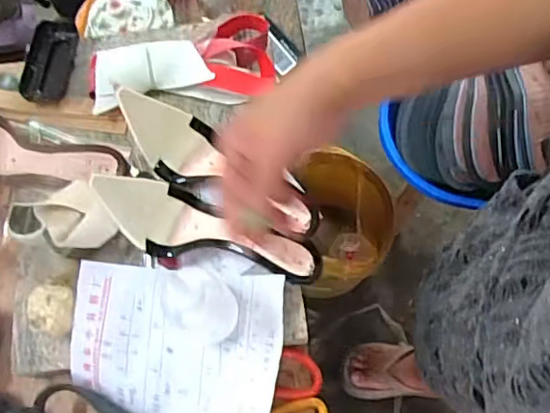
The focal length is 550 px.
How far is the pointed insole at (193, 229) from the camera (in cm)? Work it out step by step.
Opposite edges: (90, 183), (314, 280)
True size ≈ 24.4 cm
Size in pixels = sqrt((314 - 90)^2 + (280 - 183)^2) = 244 px
Depth = focal length * true size / size in pixels = 550 * 24.4 / 244 = 55.0 cm
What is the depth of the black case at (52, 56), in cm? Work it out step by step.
Opposite edges: (60, 21), (39, 103)
True size ≈ 10.2 cm
Size in pixels = sqrt((60 - 39)^2 + (103 - 21)^2) = 85 px
Depth = focal length * true size / size in pixels = 550 * 10.2 / 85 = 66.0 cm
